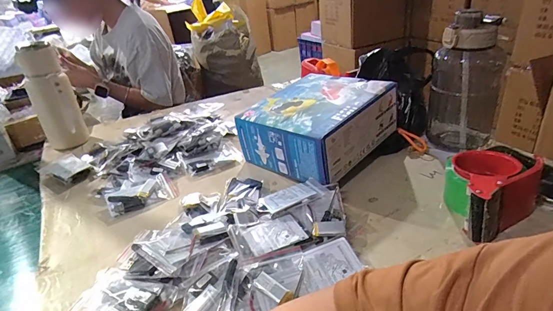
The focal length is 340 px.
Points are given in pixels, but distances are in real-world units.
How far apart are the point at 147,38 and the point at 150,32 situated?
0.022 meters

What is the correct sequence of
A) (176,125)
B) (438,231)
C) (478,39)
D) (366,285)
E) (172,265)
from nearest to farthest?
1. (366,285)
2. (172,265)
3. (438,231)
4. (478,39)
5. (176,125)

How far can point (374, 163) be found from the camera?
1.943ft

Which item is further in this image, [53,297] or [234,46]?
[234,46]

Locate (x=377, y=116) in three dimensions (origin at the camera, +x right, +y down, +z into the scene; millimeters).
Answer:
(171, -65, 568)

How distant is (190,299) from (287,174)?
0.264m

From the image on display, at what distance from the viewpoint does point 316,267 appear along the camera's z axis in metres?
0.382

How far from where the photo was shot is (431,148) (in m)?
0.612

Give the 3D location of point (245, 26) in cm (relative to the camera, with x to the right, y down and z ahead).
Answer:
(-18.4, -77.2, 201.9)

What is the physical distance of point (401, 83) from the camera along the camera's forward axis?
0.700m

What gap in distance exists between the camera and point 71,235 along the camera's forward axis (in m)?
0.490

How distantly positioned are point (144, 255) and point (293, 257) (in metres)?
0.184

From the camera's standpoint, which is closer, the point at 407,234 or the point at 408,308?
the point at 408,308

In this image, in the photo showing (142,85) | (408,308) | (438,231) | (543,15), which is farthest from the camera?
(543,15)

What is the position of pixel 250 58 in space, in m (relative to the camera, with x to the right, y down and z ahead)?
(-0.158, -0.596, 2.065)

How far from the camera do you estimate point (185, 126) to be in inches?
28.42

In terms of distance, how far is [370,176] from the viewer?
0.563 m

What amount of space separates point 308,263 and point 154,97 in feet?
2.916

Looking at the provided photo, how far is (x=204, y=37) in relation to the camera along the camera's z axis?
78.57 inches

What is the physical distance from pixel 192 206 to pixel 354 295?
304 mm

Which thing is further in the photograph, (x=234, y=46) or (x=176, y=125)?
(x=234, y=46)

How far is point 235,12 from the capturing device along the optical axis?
204.4 cm

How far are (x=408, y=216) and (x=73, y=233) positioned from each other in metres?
0.481
